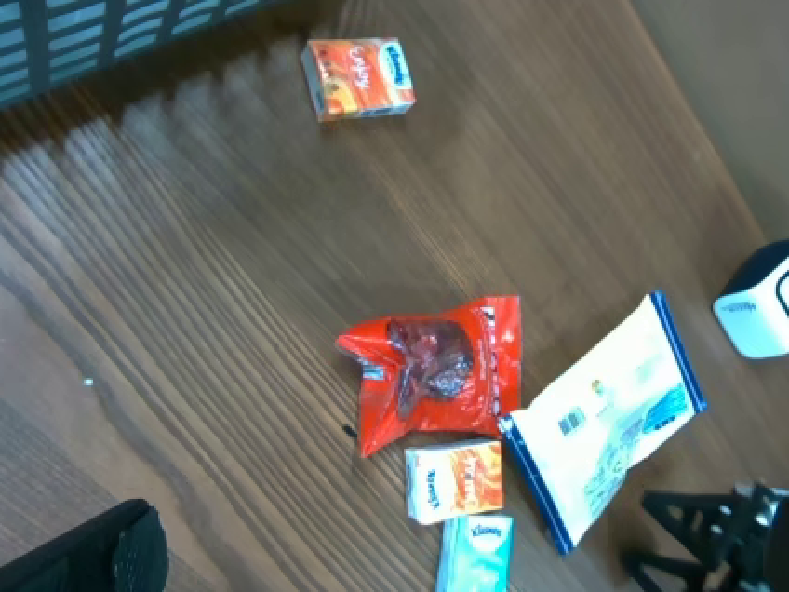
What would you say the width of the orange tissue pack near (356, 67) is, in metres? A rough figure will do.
about 0.08 m
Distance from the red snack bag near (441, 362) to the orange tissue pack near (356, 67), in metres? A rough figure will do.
about 0.22 m
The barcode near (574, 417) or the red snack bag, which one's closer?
the red snack bag
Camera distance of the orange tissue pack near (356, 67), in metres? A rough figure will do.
about 0.44 m
